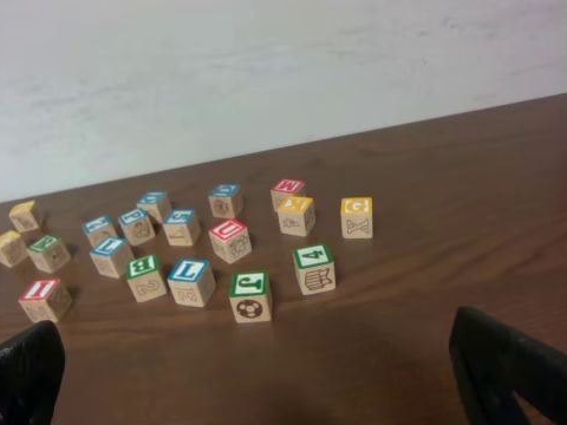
### Quick one: point [489, 322] nearer the lens than point [14, 151]? Answer yes or no.
Yes

### Does the camera see point [144, 386] from a shorter distance than point [268, 191]? Answer yes or no.
Yes

### Check: point [137, 320] nearer than 80 cm to camera? Answer yes or no.
Yes

